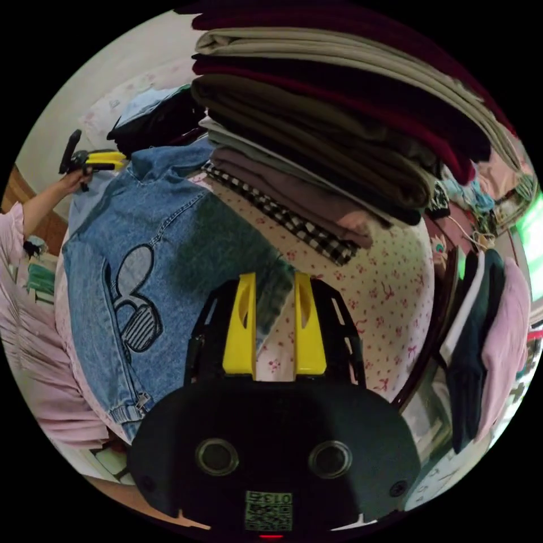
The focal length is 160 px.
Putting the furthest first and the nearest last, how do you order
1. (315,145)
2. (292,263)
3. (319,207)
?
(292,263) > (319,207) > (315,145)

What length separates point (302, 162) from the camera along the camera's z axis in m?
0.205

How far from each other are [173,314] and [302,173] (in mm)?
340

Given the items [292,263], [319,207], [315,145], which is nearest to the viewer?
[315,145]

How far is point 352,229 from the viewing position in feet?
0.757

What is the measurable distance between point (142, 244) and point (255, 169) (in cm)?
31.0

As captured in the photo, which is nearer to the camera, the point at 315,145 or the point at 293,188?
the point at 315,145

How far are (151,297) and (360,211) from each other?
0.419 m

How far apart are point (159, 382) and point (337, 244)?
0.437m

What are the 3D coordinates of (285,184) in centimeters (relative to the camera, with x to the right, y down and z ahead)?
(2.3, -16.5, 25.6)

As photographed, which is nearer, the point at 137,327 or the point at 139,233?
the point at 137,327

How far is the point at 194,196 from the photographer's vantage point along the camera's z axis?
12.30 inches

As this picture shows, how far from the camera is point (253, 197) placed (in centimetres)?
33.3

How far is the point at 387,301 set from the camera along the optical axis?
0.930 feet

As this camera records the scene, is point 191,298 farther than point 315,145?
Yes

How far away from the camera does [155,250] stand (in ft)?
0.972

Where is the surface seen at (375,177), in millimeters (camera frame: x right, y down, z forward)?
(122, -118, 143)

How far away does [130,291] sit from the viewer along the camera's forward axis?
266mm

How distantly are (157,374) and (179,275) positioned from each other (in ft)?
0.658

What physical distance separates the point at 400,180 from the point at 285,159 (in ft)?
0.586

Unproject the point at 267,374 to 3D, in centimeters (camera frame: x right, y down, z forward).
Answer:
(-0.9, 16.9, 24.4)

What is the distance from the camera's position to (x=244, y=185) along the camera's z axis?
0.322 metres

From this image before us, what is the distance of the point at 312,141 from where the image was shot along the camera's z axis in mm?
153
